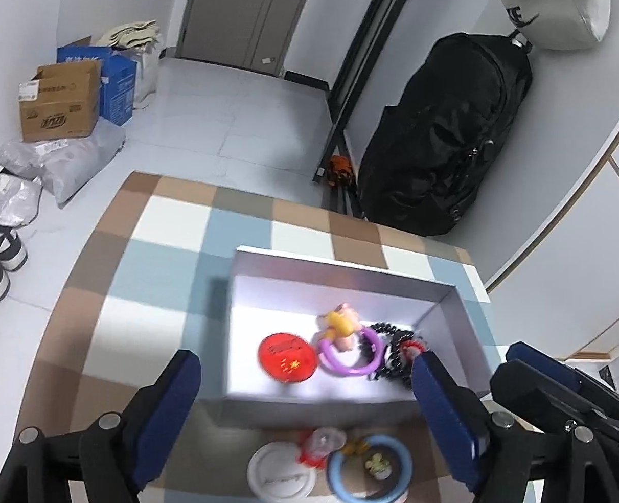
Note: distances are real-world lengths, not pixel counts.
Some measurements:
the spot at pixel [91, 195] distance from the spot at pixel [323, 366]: 92.6 centimeters
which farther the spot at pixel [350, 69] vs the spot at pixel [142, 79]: the spot at pixel [350, 69]
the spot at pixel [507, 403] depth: 9.3 centimeters
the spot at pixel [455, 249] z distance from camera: 40.6 centimeters
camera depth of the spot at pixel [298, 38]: 195.9 centimeters
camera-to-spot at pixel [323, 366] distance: 21.9 centimeters
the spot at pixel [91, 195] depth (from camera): 79.2 centimeters
